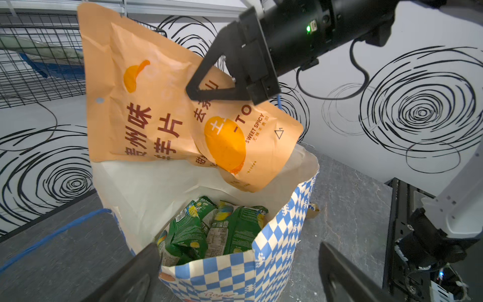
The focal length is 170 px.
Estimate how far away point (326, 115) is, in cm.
71.5
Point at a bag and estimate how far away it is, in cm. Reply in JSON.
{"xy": [146, 191], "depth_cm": 33.2}
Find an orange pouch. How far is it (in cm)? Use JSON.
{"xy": [146, 123], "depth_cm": 21.6}
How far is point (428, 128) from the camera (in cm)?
53.3
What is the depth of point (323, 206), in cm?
52.3
